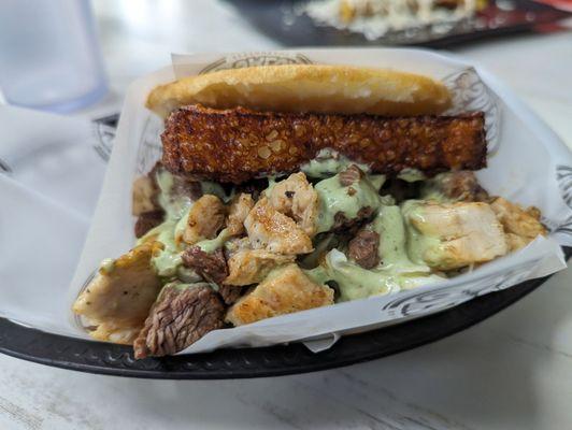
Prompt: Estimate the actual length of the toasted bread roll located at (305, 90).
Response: approx. 11.1 cm

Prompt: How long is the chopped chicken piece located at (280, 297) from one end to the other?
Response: approx. 3.5 cm

